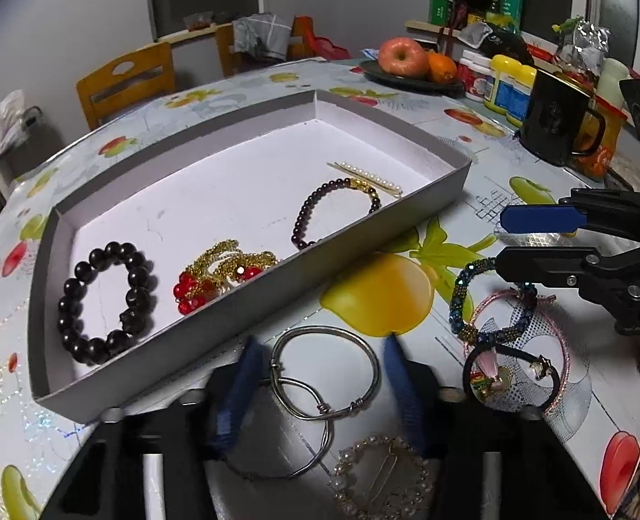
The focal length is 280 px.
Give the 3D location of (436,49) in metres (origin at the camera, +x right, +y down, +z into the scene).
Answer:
(0.309, -0.572, 0.558)

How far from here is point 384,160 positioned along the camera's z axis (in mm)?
232

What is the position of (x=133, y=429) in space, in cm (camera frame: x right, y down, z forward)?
(-5.6, 4.9, 5.9)

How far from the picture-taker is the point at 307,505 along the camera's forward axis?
0.080 m

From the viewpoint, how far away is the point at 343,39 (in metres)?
1.103

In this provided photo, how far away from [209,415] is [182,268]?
0.357 feet

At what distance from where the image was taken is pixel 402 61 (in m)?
0.370

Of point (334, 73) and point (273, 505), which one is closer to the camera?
point (273, 505)

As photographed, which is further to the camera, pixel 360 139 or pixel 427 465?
pixel 360 139

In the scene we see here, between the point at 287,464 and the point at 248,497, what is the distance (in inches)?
0.89

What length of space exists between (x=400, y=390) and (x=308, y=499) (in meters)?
0.058

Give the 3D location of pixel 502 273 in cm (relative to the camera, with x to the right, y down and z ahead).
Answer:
(8.9, 0.6, 11.8)

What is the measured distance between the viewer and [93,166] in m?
0.287

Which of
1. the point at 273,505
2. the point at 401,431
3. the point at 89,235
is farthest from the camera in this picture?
the point at 89,235

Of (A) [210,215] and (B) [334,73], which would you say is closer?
(A) [210,215]

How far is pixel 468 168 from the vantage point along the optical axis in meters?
0.172

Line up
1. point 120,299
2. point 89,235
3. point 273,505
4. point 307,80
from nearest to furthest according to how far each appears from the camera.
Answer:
point 273,505 → point 120,299 → point 89,235 → point 307,80

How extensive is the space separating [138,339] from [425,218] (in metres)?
0.189

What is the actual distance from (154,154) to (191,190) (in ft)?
0.195

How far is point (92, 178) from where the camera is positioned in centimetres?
18.2

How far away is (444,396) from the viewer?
0.239ft

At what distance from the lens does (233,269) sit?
0.509 feet

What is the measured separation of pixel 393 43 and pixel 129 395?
542 millimetres
